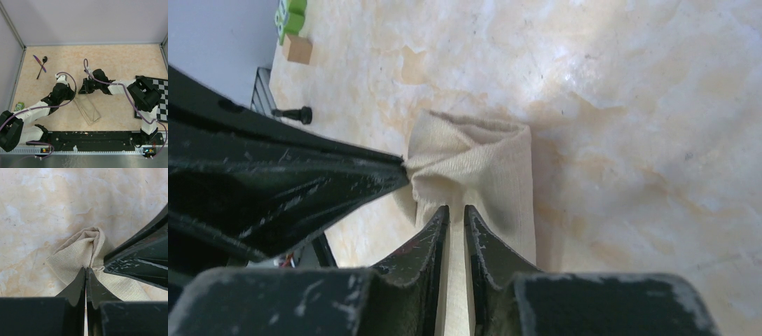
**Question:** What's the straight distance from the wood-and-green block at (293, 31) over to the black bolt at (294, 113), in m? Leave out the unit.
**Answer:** 0.115

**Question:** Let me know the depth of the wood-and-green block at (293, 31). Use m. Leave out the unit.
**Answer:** 0.394

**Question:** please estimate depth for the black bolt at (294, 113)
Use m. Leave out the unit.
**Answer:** 0.371

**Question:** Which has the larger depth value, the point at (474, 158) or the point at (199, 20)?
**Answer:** point at (199, 20)

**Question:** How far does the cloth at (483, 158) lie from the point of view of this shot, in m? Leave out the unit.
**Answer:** 0.132

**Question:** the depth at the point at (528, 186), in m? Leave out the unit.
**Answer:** 0.143

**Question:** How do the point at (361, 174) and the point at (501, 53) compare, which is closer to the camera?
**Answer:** point at (361, 174)

